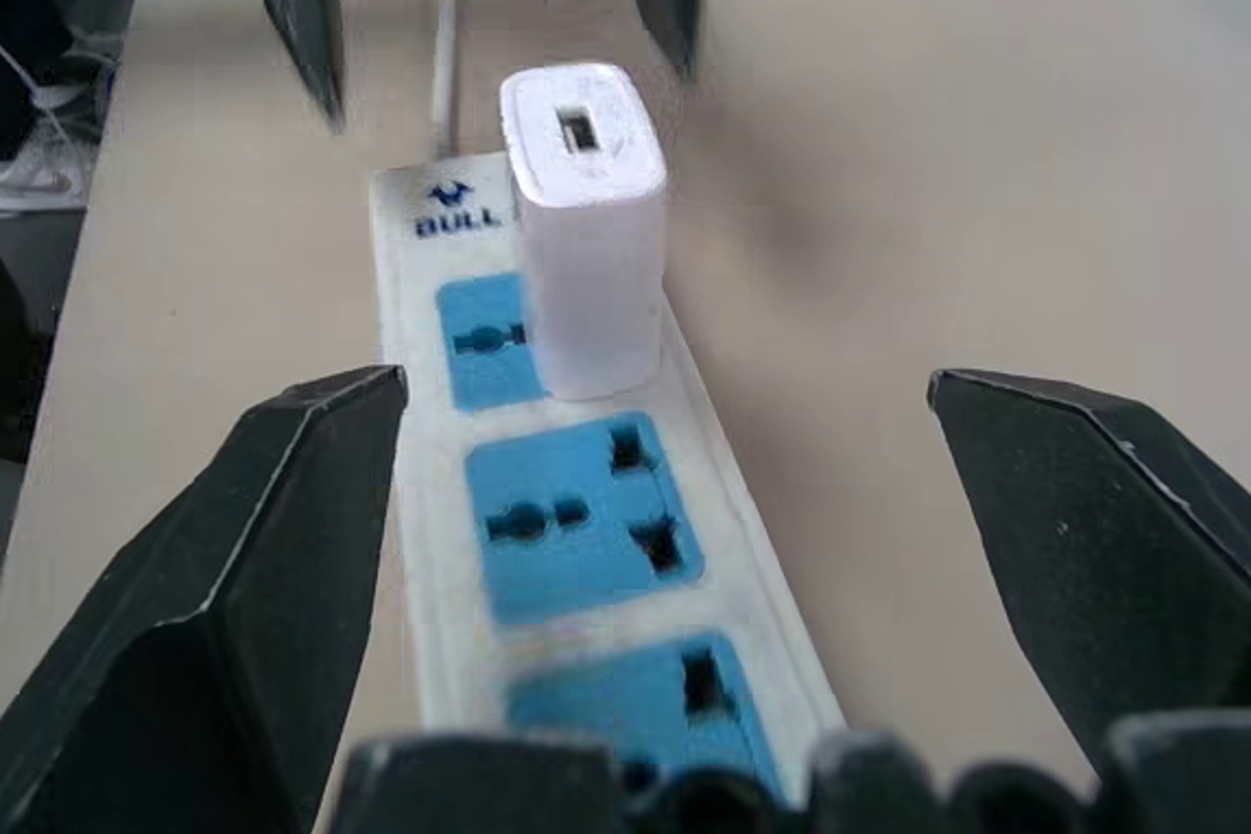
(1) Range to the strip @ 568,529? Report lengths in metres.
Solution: 0.145
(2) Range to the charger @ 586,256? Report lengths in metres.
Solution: 0.138
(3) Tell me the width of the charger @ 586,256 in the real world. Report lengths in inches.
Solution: 0.9
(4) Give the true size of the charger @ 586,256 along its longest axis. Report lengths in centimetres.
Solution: 5.9
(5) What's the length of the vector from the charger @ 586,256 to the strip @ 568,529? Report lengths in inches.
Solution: 1.8
